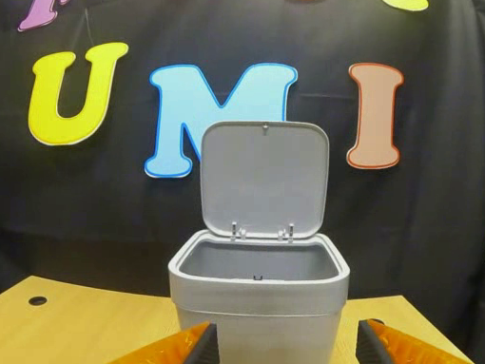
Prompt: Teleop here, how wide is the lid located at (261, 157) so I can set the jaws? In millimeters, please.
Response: About 184 mm

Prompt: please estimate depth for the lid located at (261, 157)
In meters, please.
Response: About 0.424 m

